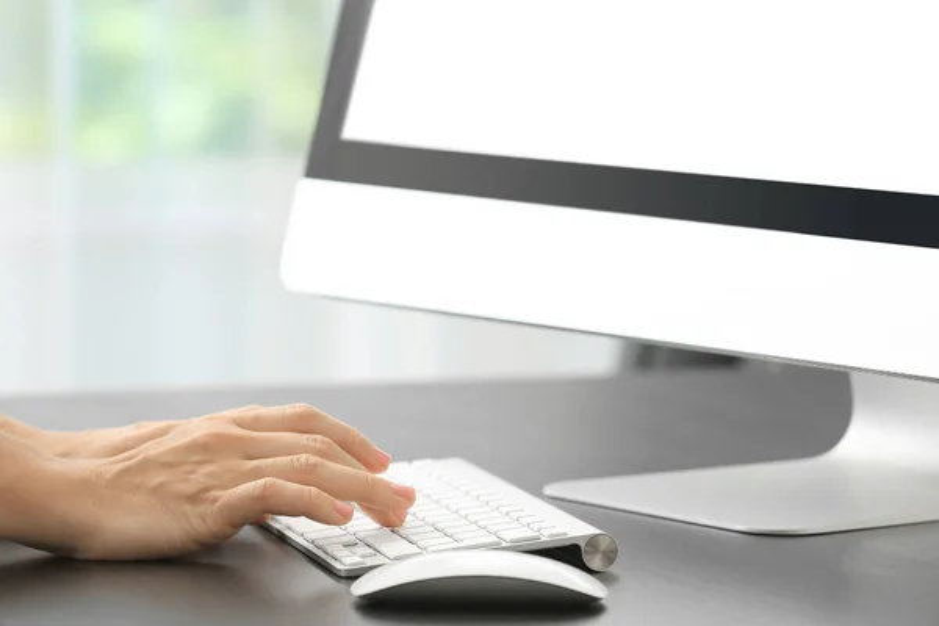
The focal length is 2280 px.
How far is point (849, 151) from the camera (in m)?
1.14
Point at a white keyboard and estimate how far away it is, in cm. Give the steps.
Position in the image: (445, 521)
Opposite edges: (269, 528), (604, 534)
Apparent size = √((604 − 269)² + (534 − 528)²) = 335 px
Physical size ≈ 16.1 cm
Depth = focal length × physical size / apparent size = 2280 × 16.1 / 335 = 109.6 cm
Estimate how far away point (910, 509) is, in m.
1.20
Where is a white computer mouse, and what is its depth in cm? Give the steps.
Position in the image: (478, 581)
Opposite edges: (356, 581), (603, 584)
Apparent size = √((603 − 356)² + (584 − 581)²) = 247 px
Physical size ≈ 10.9 cm
Depth = focal length × physical size / apparent size = 2280 × 10.9 / 247 = 100.6 cm
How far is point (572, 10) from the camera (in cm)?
129.6
